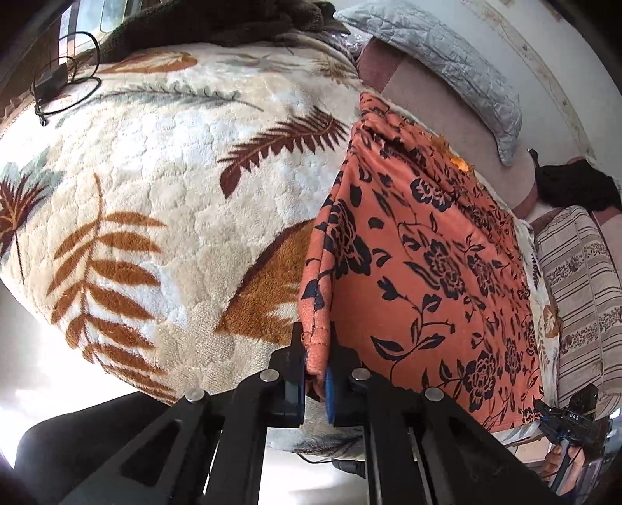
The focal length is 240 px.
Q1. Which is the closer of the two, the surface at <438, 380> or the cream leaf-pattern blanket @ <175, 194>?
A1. the cream leaf-pattern blanket @ <175, 194>

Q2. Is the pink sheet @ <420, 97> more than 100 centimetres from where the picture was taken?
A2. no

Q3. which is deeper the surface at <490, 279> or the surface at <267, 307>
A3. the surface at <490, 279>

